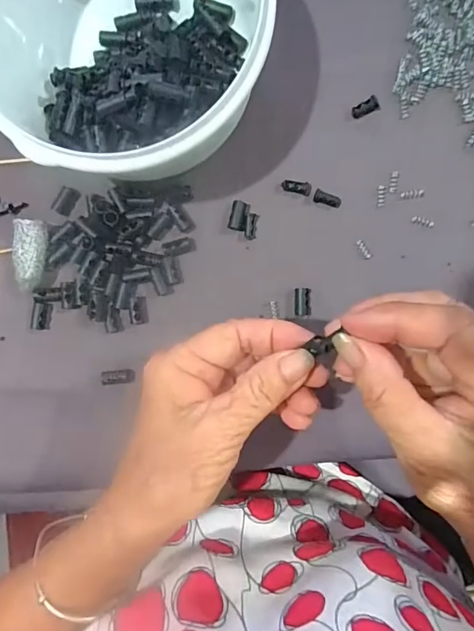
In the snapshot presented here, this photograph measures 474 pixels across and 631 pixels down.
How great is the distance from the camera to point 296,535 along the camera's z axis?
0.293 metres

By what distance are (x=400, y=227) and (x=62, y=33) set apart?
25.6 cm

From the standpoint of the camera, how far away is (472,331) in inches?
6.60

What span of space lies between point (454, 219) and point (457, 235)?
0.035 ft

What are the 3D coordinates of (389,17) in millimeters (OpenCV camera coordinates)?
(96, -188, 282)

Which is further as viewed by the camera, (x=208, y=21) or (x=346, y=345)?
(x=208, y=21)

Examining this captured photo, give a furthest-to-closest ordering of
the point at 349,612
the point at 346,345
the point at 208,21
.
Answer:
the point at 208,21
the point at 349,612
the point at 346,345

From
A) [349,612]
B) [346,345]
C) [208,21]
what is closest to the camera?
[346,345]

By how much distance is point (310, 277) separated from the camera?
295 mm

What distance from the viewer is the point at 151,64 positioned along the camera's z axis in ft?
0.837

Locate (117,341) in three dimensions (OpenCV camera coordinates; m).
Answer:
(-0.080, 0.017, 0.300)

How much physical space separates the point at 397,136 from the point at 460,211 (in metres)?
0.063

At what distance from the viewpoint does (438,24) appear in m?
0.279

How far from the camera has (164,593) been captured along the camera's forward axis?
0.761 ft

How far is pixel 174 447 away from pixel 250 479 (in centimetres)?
15.3

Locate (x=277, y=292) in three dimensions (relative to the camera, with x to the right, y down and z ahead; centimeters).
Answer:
(2.7, -1.5, 29.7)

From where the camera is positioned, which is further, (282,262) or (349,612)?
(282,262)

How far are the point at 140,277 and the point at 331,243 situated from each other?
0.127 metres

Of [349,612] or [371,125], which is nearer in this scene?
[349,612]

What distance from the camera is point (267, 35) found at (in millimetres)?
219

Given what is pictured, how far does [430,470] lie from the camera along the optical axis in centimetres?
18.3

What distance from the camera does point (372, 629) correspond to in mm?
213

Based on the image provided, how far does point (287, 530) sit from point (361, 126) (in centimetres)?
26.7
